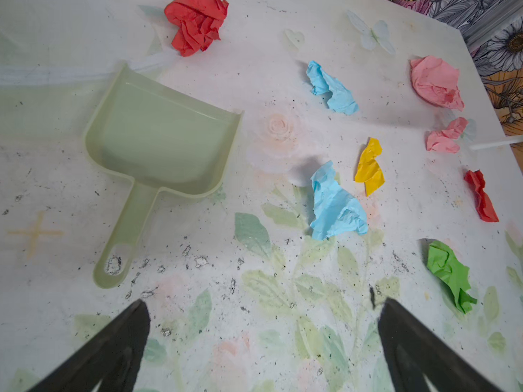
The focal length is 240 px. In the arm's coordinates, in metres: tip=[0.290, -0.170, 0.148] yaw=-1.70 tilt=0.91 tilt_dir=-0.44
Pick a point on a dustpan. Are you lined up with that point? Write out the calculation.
Dustpan: pixel (162, 137)
Spot straight below the gripper: (207, 299)
Offset right in the image ≈ -0.056 m
Offset up in the image ≈ 0.140 m
Image right, in the arm's axes = (cos(yaw), sin(yaw)) = (cos(-1.70), sin(-1.70)) = (-0.129, -0.992)
Image up, in the arm's axes = (-sin(yaw), cos(yaw)) = (0.992, -0.129)
Move = offset right × image right + offset up × image up = -0.056 × (-0.129, -0.992) + 0.140 × (0.992, -0.129) = (0.146, 0.037) m
New position = tip + move = (0.290, -0.170) + (0.146, 0.037) = (0.436, -0.133) m
Length of the move = √(0.146² + 0.037²) = 0.151 m
Lined up (within 0.02 m)? 0.151 ≥ 0.02, so no
